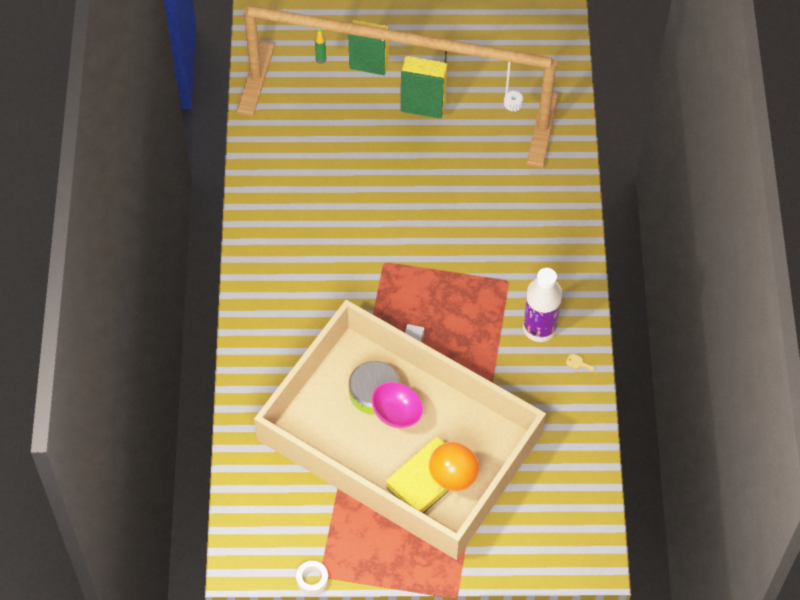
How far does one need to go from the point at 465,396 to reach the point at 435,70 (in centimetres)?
57.4

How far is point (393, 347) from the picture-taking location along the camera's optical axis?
311.8cm

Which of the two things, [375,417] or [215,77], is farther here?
[215,77]

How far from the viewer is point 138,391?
3392mm

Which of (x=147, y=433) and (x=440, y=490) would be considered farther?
(x=147, y=433)

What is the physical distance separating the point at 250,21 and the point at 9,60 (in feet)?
4.713

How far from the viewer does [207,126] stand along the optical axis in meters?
4.435

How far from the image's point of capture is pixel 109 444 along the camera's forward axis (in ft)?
9.935

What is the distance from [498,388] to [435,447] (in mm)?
137

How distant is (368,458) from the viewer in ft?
9.976

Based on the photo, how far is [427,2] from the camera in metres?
3.516

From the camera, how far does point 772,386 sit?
2.849m

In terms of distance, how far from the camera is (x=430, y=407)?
3.088m

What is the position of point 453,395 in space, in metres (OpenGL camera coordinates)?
(0.087, -0.156, -3.099)

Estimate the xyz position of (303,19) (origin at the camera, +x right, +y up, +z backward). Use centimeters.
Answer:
(-16.4, 47.7, -323.5)

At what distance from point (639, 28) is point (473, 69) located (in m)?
1.257

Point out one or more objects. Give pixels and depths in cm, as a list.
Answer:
- key (577,362): 313.3 cm
- marker (320,48): 328.7 cm
